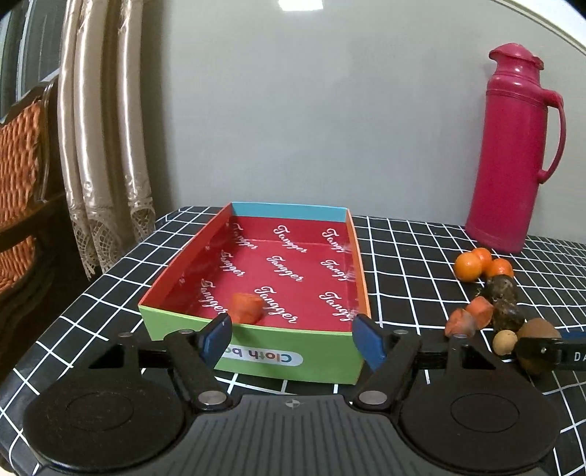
* **real distance the spot at (160, 233) to the spot at (237, 30) (centimetres):** 43.0
* **the spot at (213, 256) vs the spot at (318, 170) nearer camera:** spot at (213, 256)
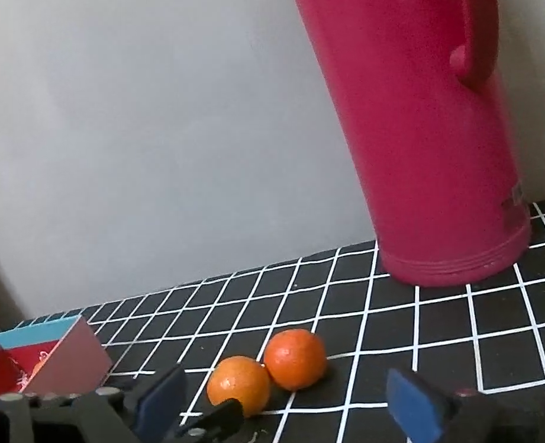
* **real distance the spot at (154, 304) to the spot at (486, 67) (centimetres):** 40.0
* **the spot at (523, 285) vs the spot at (231, 287) nearer camera:** spot at (523, 285)
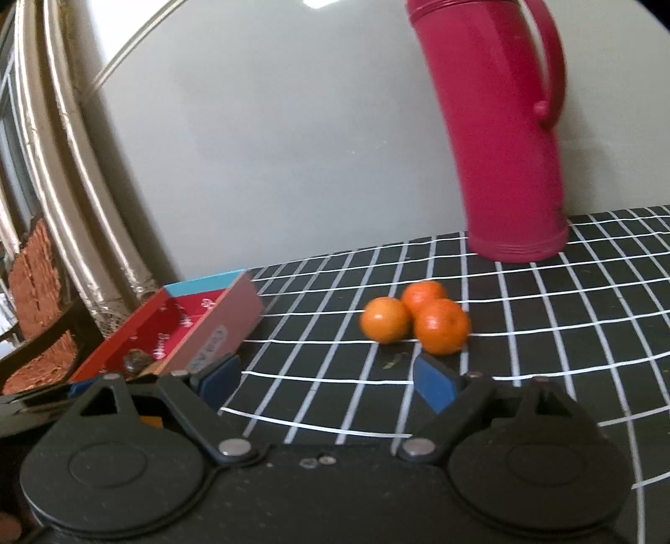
* **real distance the spot at (108, 95) to the spot at (244, 124) (centimetres):** 41.9
* **the spot at (108, 95) vs the spot at (224, 390) nearer camera:** spot at (224, 390)
